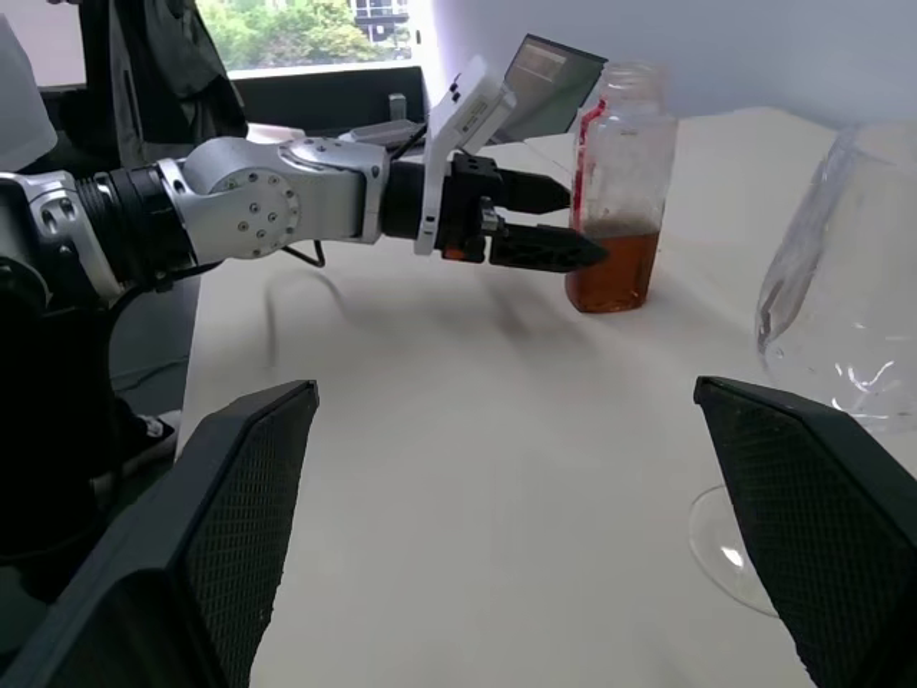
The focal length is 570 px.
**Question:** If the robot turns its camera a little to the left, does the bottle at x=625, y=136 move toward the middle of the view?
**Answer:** No

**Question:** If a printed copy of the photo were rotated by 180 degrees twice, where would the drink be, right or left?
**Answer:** Right

